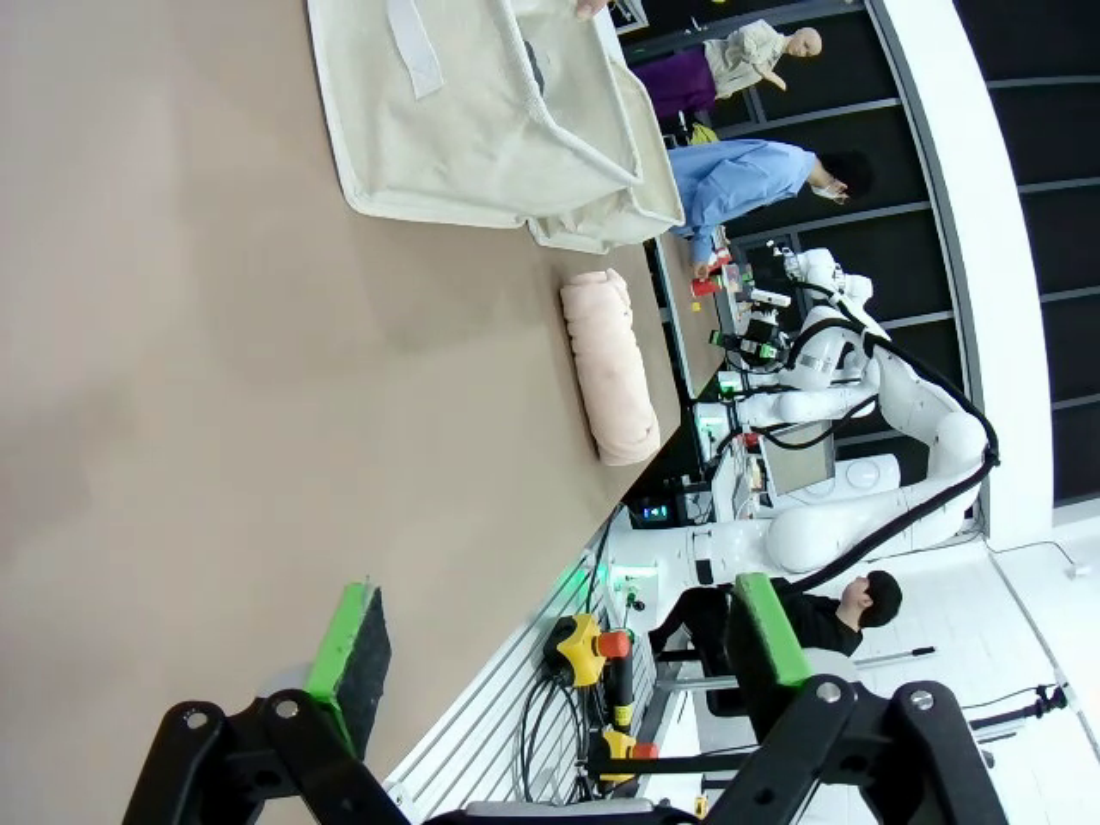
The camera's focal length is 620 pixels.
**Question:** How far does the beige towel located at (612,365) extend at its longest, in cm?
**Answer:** 21.6 cm

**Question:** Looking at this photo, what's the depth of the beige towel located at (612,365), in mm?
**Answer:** 663 mm

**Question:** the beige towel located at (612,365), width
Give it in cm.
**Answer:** 7.6 cm

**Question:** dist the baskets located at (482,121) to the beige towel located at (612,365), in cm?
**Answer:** 37.1 cm

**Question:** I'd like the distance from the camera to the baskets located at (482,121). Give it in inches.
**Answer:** 12.8 in

